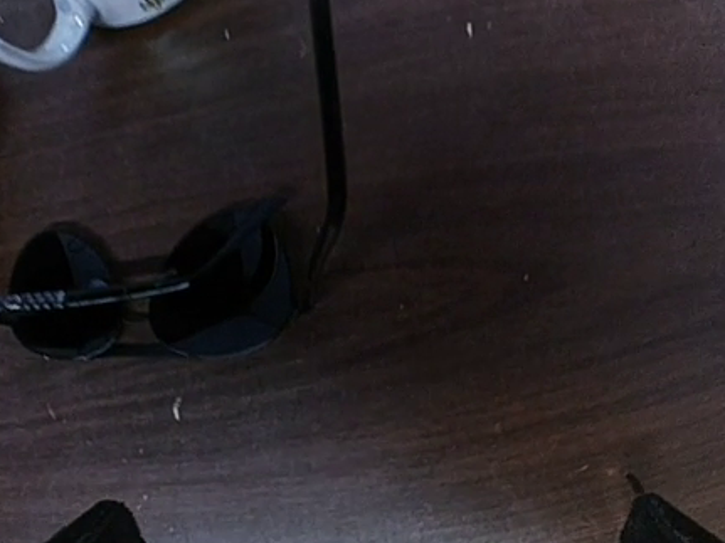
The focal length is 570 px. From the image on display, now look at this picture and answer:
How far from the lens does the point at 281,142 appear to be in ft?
0.74

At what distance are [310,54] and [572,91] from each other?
111 millimetres

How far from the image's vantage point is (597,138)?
0.693ft

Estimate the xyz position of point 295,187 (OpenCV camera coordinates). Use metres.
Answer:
(-0.026, -0.033, 0.221)

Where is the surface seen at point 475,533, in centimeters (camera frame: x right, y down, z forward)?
(4.1, 9.8, 19.5)

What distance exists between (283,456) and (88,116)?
0.17 meters

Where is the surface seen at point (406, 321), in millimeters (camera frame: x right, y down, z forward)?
(16, 19, 209)

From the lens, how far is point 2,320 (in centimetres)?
21.5

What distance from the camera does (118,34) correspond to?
0.24m

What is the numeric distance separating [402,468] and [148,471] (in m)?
0.10

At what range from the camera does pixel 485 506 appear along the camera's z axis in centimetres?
19.6

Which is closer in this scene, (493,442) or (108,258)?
(493,442)

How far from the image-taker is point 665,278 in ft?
0.66

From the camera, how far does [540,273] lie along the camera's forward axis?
0.21 metres

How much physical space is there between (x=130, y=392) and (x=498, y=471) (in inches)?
5.77

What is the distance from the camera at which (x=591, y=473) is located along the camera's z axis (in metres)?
0.19

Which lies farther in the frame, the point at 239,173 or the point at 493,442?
the point at 239,173

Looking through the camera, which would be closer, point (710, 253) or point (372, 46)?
point (710, 253)

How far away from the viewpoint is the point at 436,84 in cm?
22.1

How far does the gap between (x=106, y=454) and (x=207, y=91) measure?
0.524 feet

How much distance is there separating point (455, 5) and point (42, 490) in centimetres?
28.0
